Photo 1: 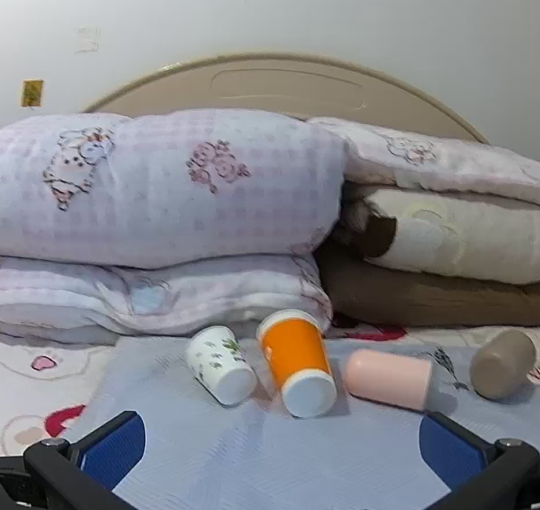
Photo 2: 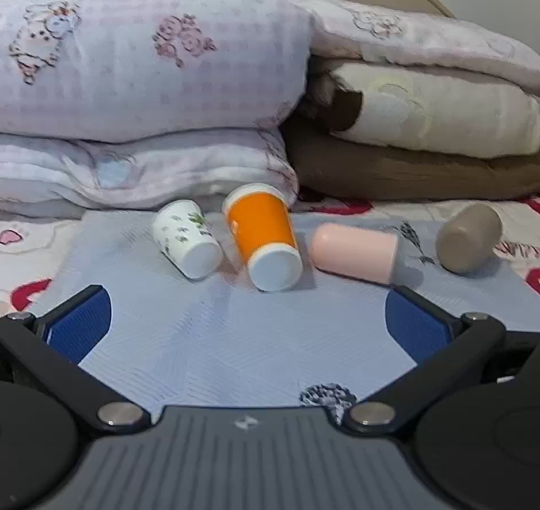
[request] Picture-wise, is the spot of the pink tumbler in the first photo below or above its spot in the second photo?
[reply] below
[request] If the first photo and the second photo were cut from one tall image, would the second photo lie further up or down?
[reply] down
